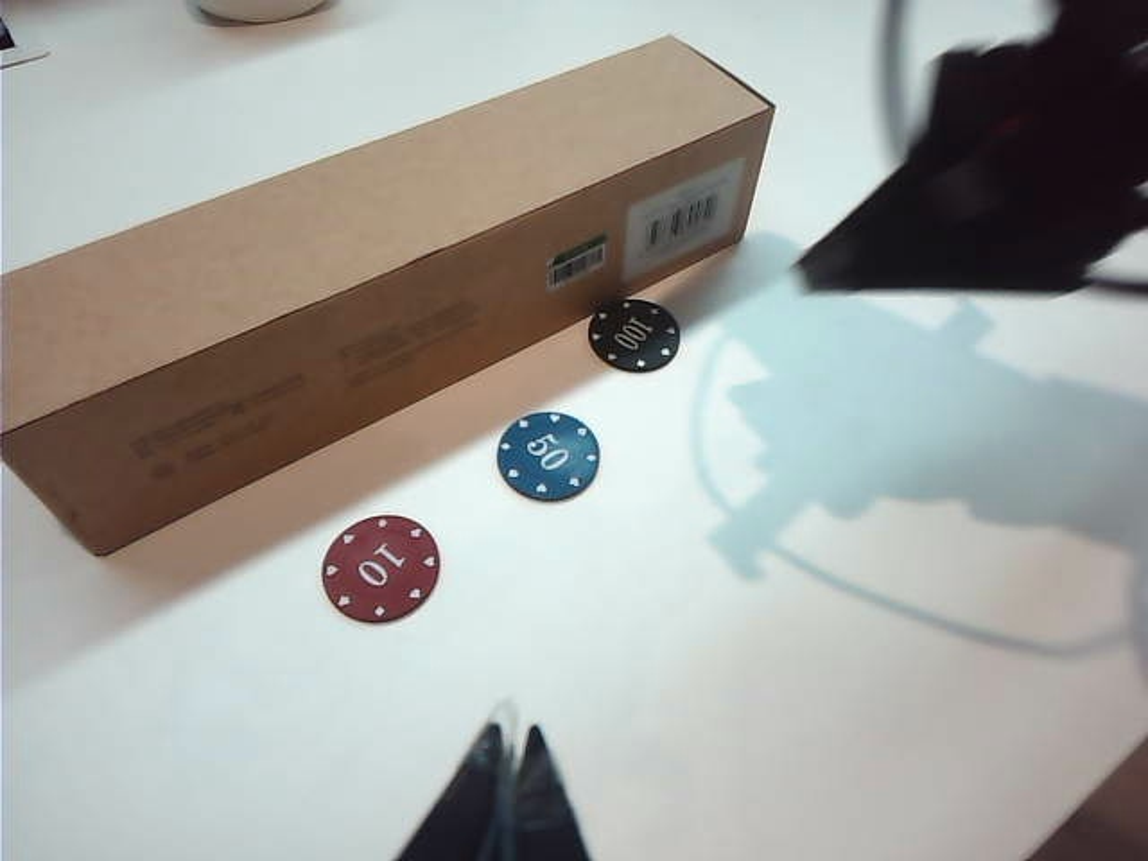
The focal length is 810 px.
### Give the 3D distance separating the box at (205, 345) and the black chip at (635, 336). [centimeters]
About 16.6 cm, straight-line.

### Which is closer to where the photo was taken from, the blue chip at (547, 452) or the box?
It's the box.

### In this image, is the blue chip at (547, 452) narrower than 2.2 cm?
No

### In the real world, how wide is the black chip at (635, 336) (centimeters)?
About 3.8 cm, judging by the image.

### What's the distance to the black chip at (635, 336) from the camera position (centimeters)?
Looks like 33.9 cm.

